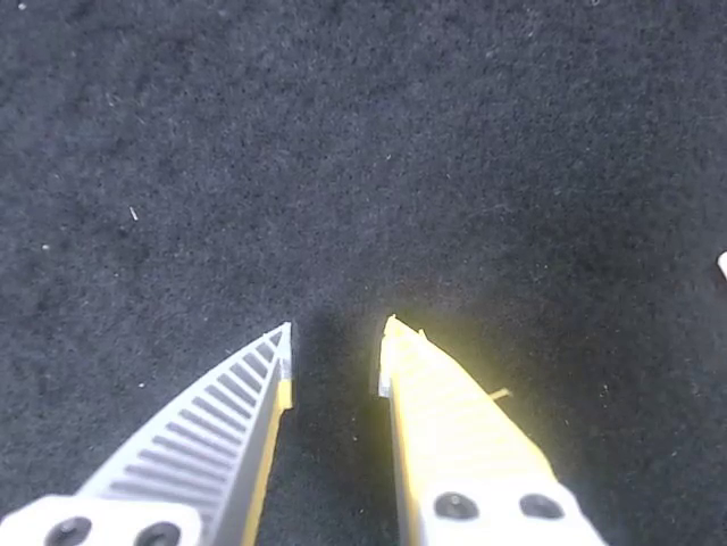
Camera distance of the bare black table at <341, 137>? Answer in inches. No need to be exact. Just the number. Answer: 5
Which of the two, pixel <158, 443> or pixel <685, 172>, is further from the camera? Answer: pixel <685, 172>
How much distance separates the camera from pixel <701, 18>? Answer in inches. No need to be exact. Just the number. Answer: 6
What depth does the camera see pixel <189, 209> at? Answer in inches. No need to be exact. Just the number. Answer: 5
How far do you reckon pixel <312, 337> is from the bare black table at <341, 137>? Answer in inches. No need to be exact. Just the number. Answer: 2
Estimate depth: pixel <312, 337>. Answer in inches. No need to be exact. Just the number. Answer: 5
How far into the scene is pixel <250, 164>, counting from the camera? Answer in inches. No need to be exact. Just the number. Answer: 5
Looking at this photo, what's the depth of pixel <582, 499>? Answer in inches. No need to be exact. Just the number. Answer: 6
